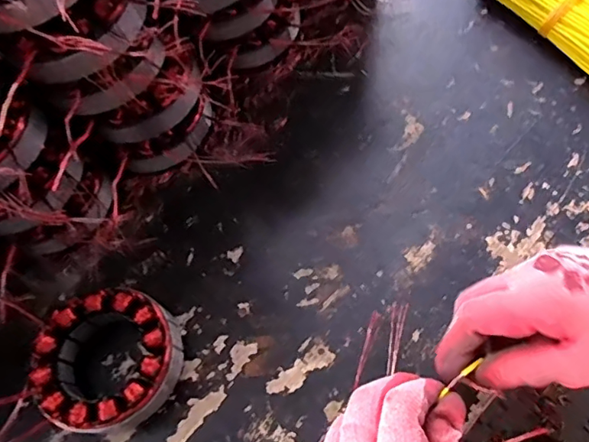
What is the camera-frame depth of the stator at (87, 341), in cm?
33.6
